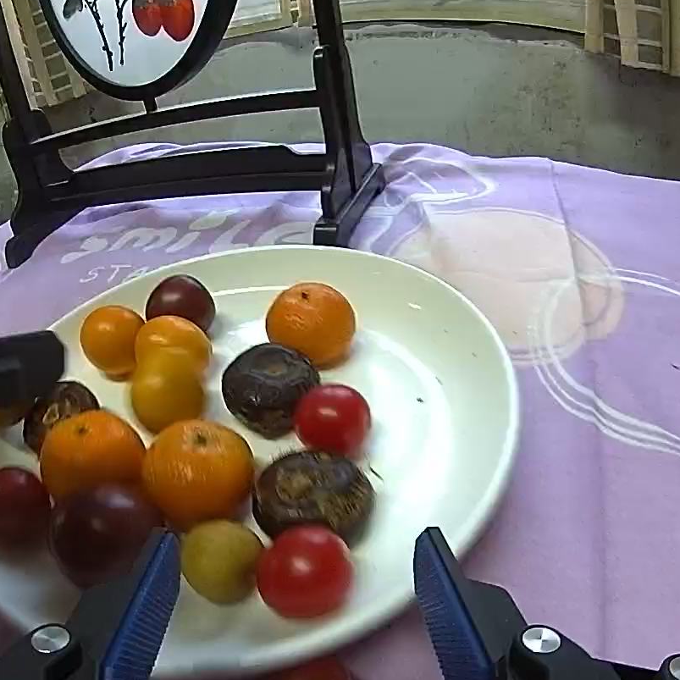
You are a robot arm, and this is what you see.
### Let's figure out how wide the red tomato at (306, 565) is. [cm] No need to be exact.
About 3 centimetres.

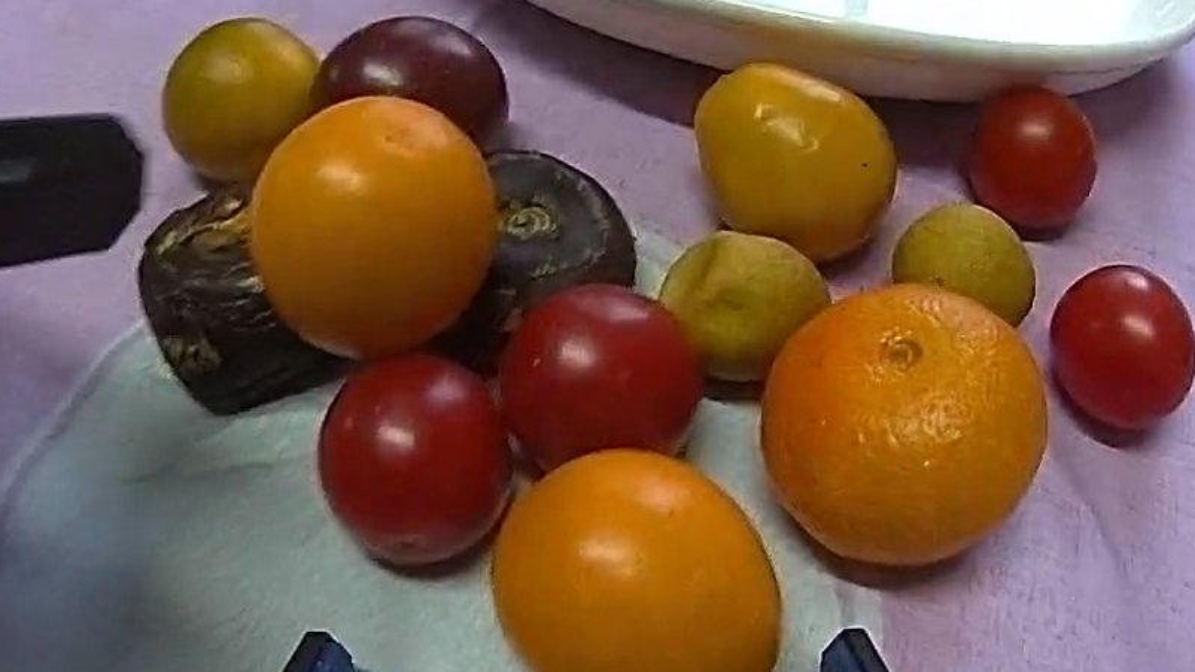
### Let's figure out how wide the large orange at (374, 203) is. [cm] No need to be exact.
About 4 centimetres.

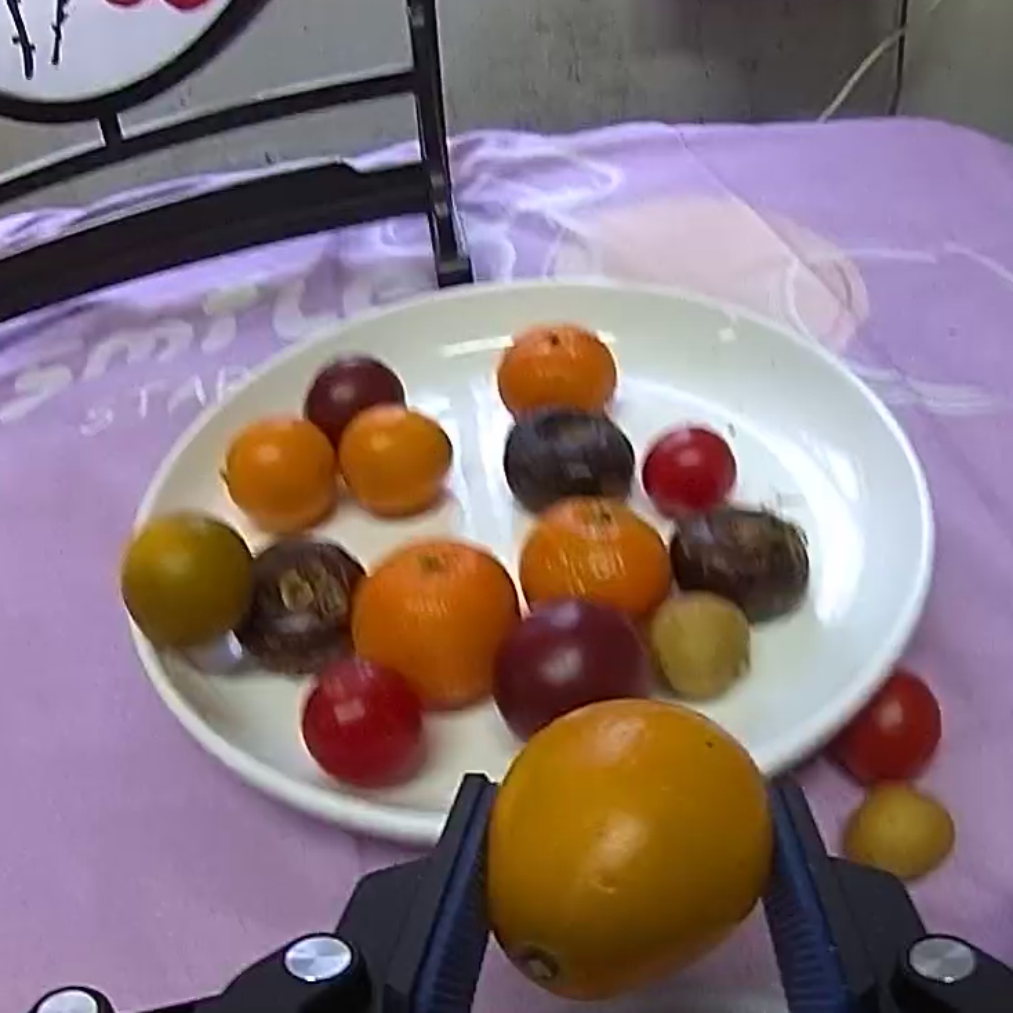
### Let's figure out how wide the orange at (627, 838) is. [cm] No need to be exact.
About 4 centimetres.

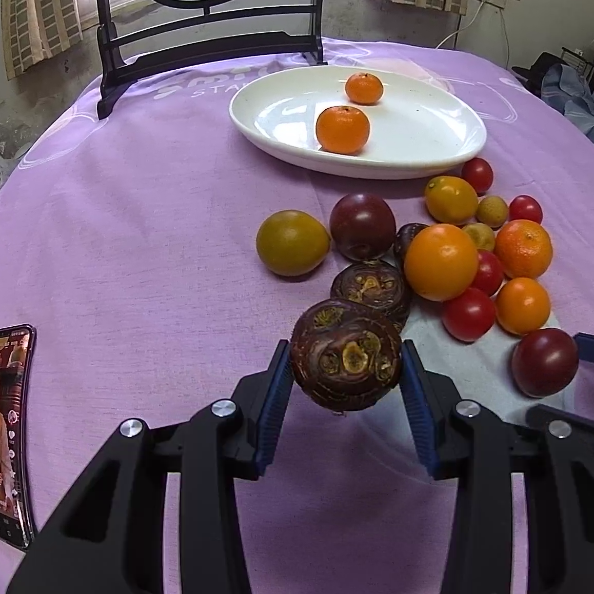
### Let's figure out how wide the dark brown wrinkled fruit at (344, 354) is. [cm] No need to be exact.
About 4 centimetres.

